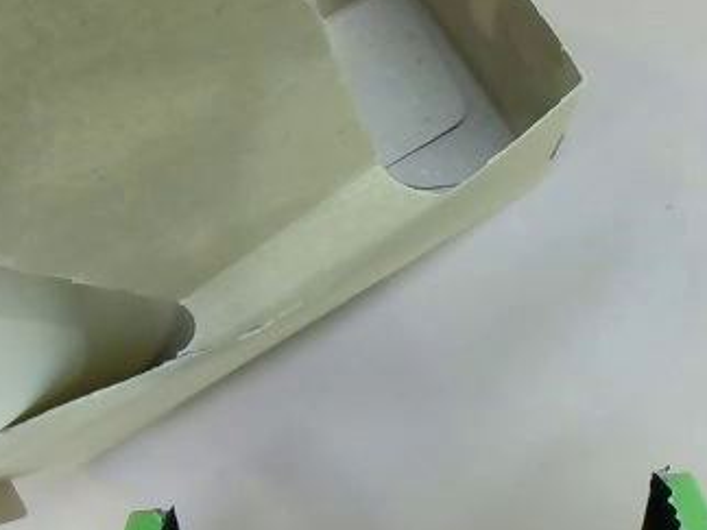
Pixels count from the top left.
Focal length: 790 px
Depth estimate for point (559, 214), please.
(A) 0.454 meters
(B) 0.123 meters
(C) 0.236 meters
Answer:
C
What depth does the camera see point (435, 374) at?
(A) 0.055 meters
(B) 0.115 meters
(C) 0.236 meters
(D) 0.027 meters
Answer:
C
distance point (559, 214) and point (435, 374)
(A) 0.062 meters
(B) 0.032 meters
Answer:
A
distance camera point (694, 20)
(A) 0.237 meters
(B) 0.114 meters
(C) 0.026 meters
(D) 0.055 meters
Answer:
A
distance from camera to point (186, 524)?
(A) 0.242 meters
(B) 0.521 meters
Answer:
A
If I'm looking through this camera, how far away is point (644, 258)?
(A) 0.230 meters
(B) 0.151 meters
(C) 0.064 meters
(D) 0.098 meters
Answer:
A
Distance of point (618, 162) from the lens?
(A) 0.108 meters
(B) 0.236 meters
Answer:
B
